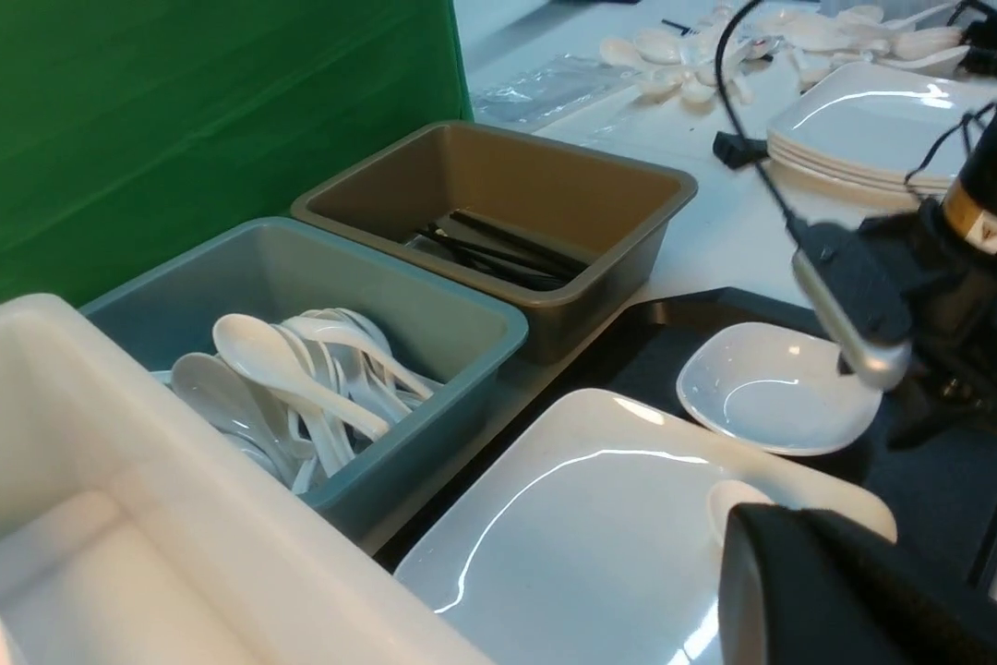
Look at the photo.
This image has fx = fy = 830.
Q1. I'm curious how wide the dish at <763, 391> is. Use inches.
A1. 5.0

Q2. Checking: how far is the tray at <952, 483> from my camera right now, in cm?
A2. 53.4

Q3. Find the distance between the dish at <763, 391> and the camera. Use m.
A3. 0.611

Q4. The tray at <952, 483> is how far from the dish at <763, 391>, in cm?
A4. 13.2

